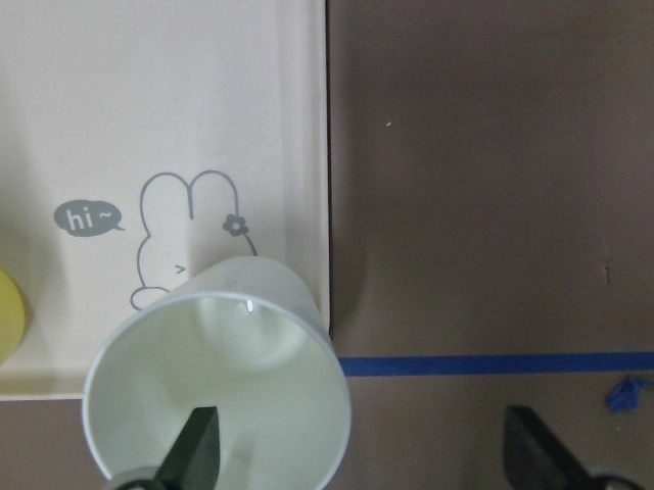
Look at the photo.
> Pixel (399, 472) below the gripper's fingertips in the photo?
Yes.
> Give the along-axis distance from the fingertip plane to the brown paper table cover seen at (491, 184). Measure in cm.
Roughly 5.9 cm.
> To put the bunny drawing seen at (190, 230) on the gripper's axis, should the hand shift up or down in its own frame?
Up.
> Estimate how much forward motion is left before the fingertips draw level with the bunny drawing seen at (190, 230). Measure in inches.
Roughly 2.1 in.
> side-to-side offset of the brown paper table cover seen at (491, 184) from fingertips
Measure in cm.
Right by 5.8 cm.
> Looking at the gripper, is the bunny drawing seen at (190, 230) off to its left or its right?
Left.
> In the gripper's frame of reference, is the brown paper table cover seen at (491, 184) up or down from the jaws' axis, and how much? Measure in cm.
Up by 7.9 cm.
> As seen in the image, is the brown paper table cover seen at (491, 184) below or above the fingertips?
Above.
